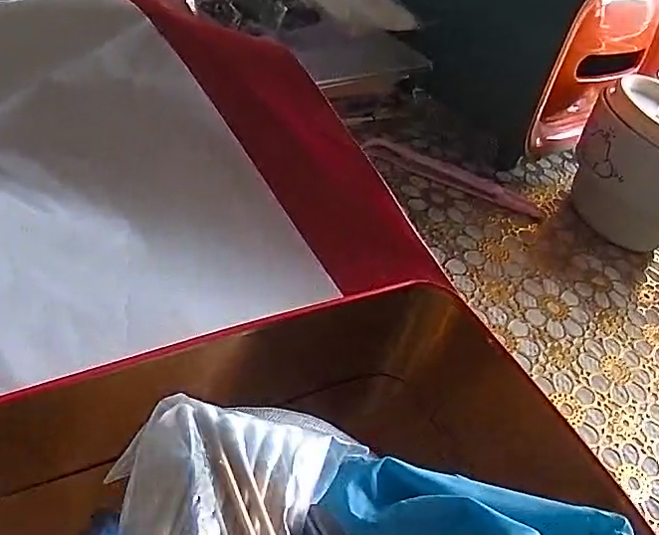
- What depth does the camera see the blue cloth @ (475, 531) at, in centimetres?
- roughly 13 cm
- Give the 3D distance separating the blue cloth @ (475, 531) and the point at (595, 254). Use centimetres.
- roughly 32 cm
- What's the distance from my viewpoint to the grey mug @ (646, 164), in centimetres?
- roughly 38 cm
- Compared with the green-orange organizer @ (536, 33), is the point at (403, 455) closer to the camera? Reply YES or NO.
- YES
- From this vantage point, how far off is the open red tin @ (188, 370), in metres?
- roughly 0.22 m
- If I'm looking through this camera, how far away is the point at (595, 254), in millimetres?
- roughly 411 mm
